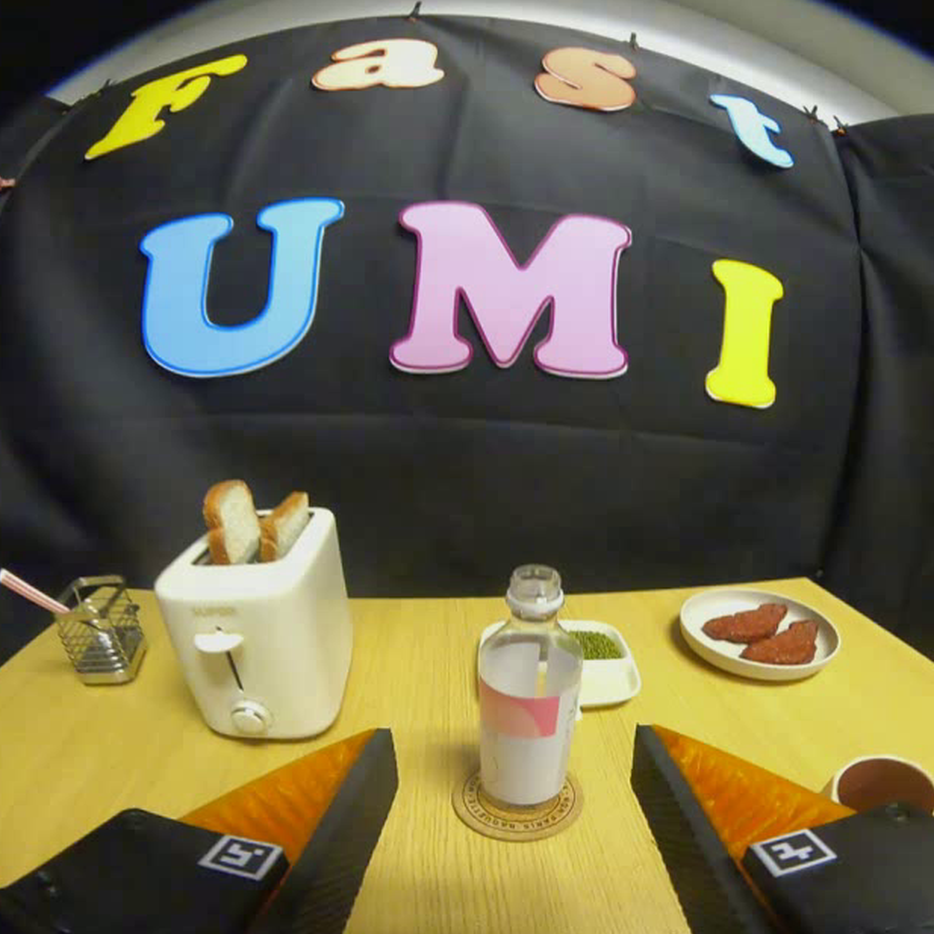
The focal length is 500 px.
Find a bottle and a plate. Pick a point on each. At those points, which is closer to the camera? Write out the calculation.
Bottle: at (529, 694), depth ≈ 23.8 cm
Plate: at (709, 645), depth ≈ 47.4 cm
Compare the depths: 23.8 < 47.4
Answer: bottle
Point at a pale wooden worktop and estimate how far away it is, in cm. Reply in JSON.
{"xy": [904, 712], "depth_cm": 36.0}
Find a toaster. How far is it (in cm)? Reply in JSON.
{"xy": [256, 628], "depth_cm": 29.7}
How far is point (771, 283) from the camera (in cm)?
73.8
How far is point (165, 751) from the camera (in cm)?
29.6
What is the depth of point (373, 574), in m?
0.702
